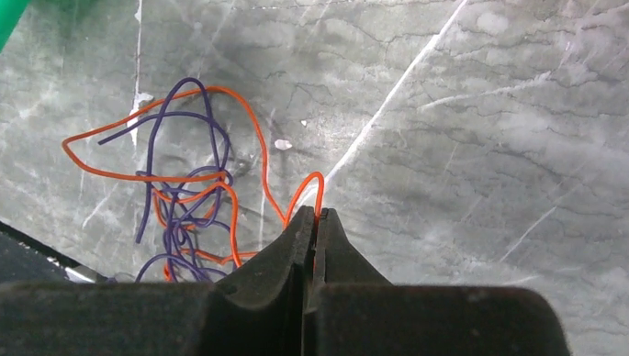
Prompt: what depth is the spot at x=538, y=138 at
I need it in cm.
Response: 14.1 centimetres.

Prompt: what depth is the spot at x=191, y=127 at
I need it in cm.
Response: 20.0 centimetres.

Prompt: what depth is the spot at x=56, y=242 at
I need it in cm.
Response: 27.7 centimetres.

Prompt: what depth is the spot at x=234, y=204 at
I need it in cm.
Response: 20.3 centimetres.

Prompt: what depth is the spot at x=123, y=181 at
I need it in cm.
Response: 23.2 centimetres.

